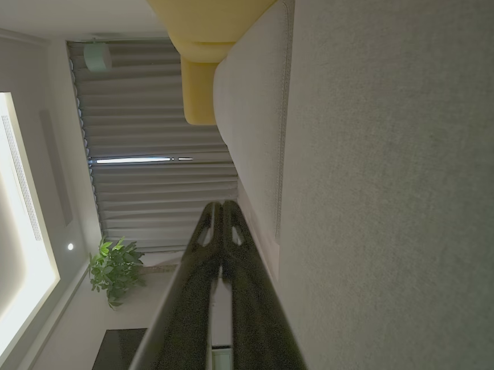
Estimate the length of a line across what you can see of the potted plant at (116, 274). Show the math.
Physical span: about 76.0 cm
Edge pixels: (114, 242), (119, 305)
Span in the image = sqrt((119 - 114)^2 + (305 - 242)^2) = 63 px
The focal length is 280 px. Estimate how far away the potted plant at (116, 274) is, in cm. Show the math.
Depth = focal length * physical span / span in the image = 280 * 76.0 / 63 = 337.8 cm
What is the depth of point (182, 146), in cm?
381.2
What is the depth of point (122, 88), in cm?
352.3
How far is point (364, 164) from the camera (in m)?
0.192
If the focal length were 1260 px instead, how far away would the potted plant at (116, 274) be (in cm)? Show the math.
Depth = focal length * physical span / span in the image = 1260 * 76.0 / 63 = 1520.0 cm
